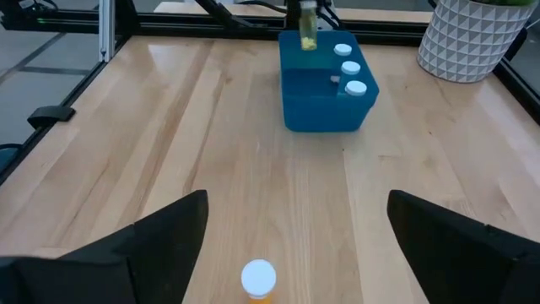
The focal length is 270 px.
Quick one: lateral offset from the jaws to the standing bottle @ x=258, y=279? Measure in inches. left: 0.8
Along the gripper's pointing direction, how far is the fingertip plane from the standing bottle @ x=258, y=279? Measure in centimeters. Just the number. 6.0
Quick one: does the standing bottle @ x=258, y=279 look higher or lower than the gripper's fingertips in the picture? lower
